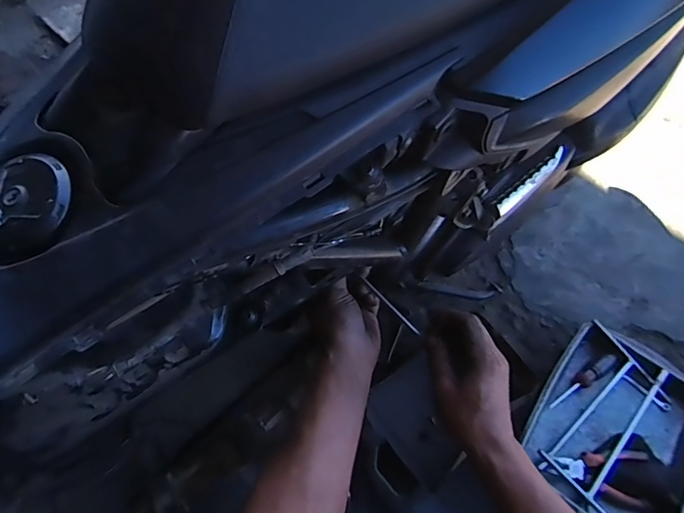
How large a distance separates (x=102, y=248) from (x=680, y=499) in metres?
0.89

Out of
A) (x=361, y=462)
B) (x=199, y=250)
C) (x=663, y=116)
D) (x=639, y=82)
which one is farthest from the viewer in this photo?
(x=663, y=116)

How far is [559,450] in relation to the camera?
794 mm

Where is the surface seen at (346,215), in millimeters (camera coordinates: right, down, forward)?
(2, -35, 388)

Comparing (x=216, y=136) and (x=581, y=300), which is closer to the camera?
(x=216, y=136)

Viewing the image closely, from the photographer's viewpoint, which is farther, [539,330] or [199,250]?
[539,330]

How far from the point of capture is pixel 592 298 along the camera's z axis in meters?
0.98

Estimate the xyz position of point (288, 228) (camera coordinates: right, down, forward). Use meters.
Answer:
(-0.044, -0.023, 0.364)

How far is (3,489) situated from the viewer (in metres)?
0.41

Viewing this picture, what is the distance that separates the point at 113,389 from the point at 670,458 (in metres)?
0.88

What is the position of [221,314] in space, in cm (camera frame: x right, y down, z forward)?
(-12.3, 5.9, 44.6)

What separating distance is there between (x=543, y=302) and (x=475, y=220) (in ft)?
1.73

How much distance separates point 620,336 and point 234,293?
797 millimetres

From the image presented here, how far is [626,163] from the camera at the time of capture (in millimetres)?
1415

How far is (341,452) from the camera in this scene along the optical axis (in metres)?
0.43

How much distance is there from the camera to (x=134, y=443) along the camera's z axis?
508 mm

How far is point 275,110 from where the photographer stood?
1.048ft

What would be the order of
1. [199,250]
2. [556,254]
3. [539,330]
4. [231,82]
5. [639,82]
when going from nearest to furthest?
1. [231,82]
2. [199,250]
3. [639,82]
4. [539,330]
5. [556,254]

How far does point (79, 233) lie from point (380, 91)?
0.24 m

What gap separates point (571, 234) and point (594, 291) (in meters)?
0.13

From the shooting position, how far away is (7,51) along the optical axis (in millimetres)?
1172

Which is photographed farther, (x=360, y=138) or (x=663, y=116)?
(x=663, y=116)

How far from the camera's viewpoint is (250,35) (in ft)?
0.92
